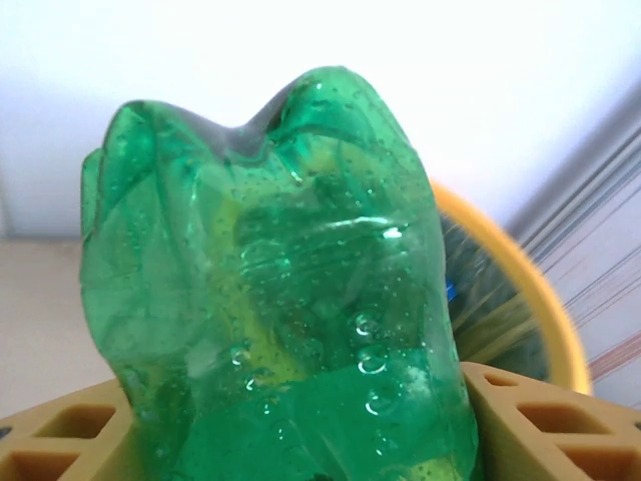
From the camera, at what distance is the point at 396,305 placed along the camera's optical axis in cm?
6.8

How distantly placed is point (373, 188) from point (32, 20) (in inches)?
18.16

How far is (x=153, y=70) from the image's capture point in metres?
0.437

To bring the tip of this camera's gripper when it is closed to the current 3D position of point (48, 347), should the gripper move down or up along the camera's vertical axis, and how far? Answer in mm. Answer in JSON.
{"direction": "down", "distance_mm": 88}

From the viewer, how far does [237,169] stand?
70mm

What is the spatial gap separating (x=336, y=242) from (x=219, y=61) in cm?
44.7

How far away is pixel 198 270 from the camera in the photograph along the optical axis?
0.214 ft

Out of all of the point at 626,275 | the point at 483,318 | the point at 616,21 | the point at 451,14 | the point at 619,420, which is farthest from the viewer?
the point at 626,275

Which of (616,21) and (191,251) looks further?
(616,21)

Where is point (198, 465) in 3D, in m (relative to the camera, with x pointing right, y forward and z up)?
(-0.018, 0.061, -0.036)

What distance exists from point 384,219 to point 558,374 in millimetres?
265

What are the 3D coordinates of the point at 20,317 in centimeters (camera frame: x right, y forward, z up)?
(-34.1, 44.5, -9.1)

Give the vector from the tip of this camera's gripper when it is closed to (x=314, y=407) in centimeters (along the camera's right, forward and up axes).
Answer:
(-0.1, -3.4, 0.8)

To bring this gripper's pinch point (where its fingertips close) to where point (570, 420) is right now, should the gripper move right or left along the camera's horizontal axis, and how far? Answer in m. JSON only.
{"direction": "right", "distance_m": 0.041}

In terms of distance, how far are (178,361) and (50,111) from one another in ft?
1.625

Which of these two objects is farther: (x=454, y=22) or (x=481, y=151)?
(x=481, y=151)

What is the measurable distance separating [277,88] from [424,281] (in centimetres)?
47.2

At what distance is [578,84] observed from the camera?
0.629 m

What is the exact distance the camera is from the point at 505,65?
1.843 feet

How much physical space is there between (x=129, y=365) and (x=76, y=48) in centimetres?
45.4

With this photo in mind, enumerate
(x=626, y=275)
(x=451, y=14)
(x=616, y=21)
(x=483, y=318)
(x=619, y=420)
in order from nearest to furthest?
(x=619, y=420), (x=483, y=318), (x=451, y=14), (x=616, y=21), (x=626, y=275)

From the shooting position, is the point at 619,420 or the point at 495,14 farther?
the point at 495,14

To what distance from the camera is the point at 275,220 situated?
0.069 meters

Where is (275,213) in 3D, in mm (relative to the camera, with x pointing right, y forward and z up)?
(-7, 69, 4)

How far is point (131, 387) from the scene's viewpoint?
0.066 m

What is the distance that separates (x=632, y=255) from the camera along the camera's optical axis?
67.1 centimetres

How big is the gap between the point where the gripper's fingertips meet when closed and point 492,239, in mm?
305
